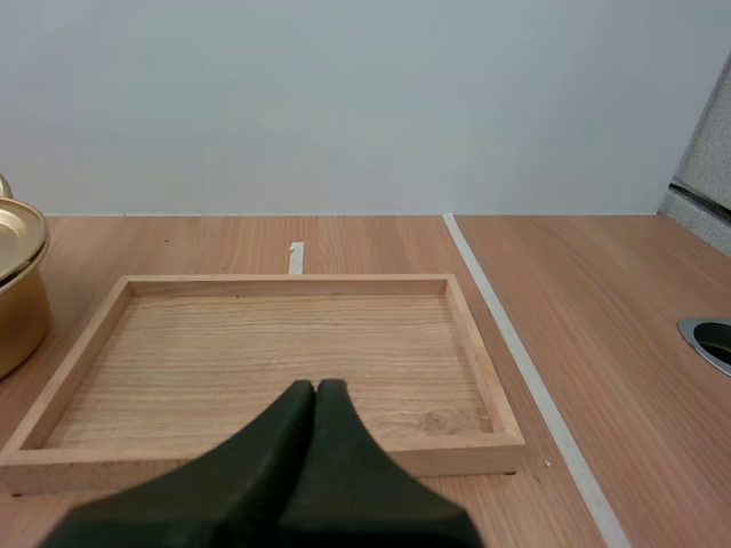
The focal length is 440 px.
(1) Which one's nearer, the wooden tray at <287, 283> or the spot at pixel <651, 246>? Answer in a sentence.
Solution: In this photo, of the wooden tray at <287, 283> and the spot at pixel <651, 246>, the one closer to the camera is the wooden tray at <287, 283>.
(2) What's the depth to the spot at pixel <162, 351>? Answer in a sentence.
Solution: Seen from the camera, the spot at pixel <162, 351> lies at a depth of 29.3 centimeters.
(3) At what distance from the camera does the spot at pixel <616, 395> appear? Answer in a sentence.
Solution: The distance from the camera to the spot at pixel <616, 395> is 28.7 centimeters.
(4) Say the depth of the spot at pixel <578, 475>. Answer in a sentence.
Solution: The depth of the spot at pixel <578, 475> is 23.9 centimeters.
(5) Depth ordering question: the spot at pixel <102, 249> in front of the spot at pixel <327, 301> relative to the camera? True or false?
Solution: false
